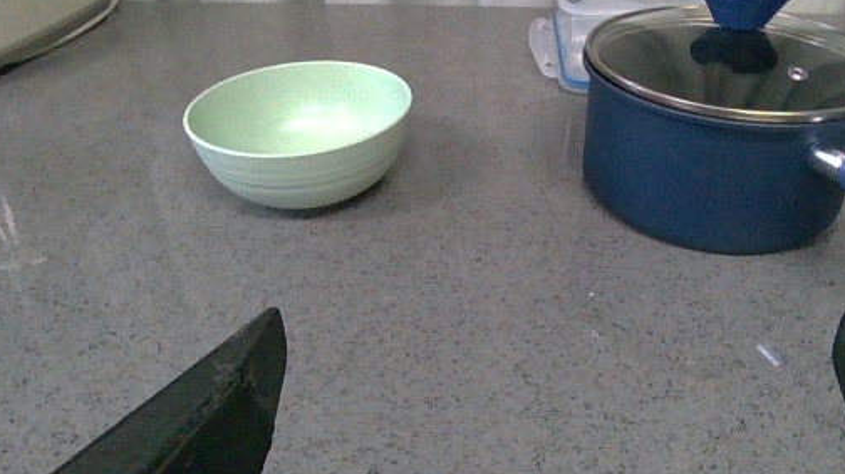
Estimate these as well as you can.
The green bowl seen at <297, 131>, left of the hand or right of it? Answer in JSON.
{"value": "left"}
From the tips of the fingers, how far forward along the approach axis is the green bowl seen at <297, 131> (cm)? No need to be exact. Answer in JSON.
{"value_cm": 34}
